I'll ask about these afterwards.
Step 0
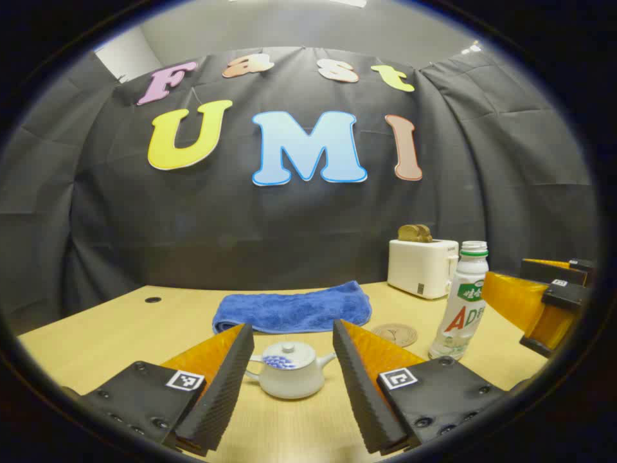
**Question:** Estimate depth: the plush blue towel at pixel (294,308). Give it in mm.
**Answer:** About 445 millimetres.

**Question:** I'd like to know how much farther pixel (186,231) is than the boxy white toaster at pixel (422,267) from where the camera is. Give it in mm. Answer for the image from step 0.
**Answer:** About 149 millimetres.

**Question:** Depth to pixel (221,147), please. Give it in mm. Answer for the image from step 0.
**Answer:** About 661 millimetres.

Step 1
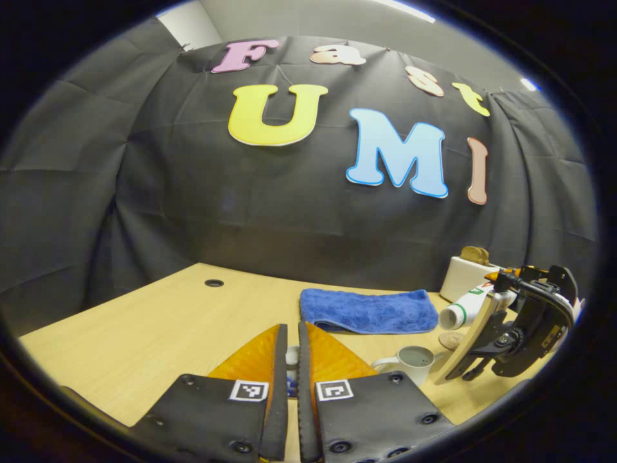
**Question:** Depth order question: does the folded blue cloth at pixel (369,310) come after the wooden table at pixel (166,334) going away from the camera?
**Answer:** Yes.

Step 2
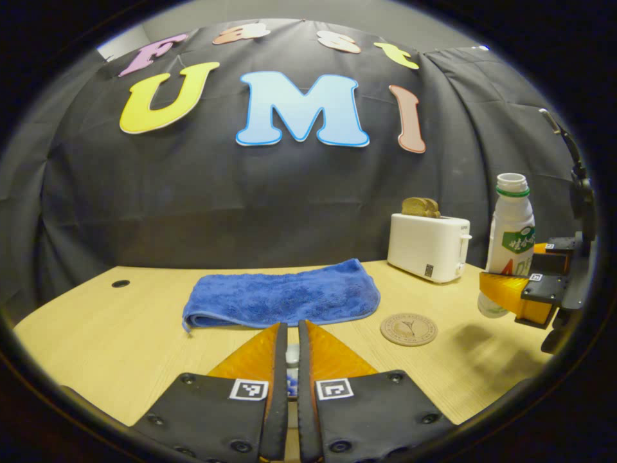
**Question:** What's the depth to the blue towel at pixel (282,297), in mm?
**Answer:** About 354 millimetres.

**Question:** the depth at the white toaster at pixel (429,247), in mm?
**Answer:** About 448 millimetres.

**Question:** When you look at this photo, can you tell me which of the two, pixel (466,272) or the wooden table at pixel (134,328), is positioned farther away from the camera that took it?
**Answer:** Pixel (466,272).

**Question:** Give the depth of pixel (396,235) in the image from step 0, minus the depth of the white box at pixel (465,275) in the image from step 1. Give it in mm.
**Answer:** 199 millimetres.

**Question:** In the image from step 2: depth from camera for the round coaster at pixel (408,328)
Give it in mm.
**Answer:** About 260 millimetres.

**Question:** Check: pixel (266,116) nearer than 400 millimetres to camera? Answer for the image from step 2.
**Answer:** No.

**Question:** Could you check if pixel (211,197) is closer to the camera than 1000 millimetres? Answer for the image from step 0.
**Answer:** Yes.

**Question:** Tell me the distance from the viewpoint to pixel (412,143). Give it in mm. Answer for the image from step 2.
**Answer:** About 626 millimetres.

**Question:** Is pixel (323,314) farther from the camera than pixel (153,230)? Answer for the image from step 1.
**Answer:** No.

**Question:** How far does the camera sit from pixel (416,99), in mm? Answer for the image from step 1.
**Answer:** About 625 millimetres.

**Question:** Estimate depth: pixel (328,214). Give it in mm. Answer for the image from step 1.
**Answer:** About 691 millimetres.

